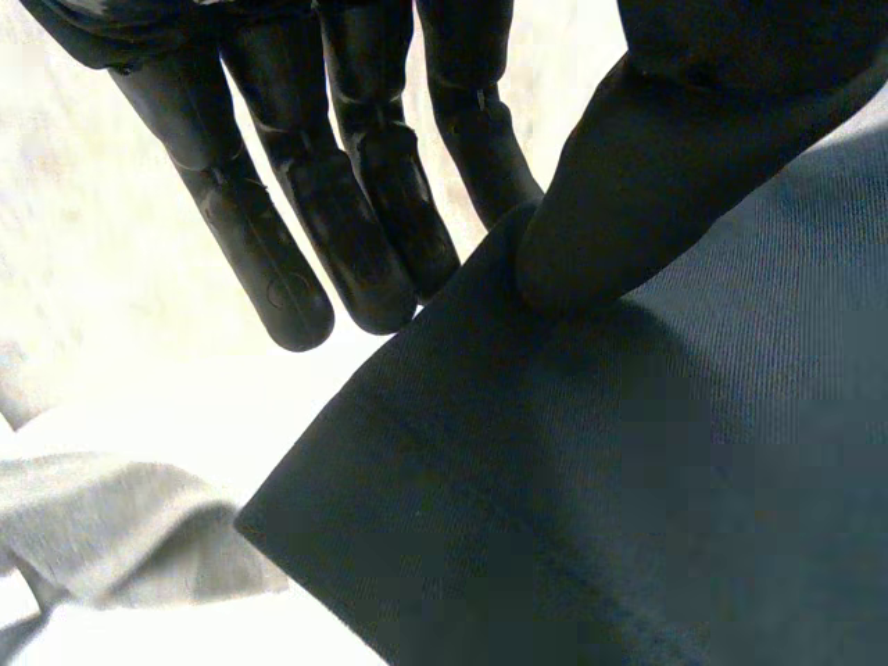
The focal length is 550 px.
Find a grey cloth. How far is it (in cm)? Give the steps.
Location: (125, 527)
Edge pixels: (137, 461), (145, 606)
Span in pixels = √((145 - 137)² + (606 - 461)²) = 145 px
Actual span ≈ 9.1 cm
Depth = focal length · actual span / span in pixels = 550 · 9.1 / 145 = 34.5 cm
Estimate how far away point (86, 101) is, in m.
0.544
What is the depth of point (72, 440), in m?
0.583
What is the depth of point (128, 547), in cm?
32.7
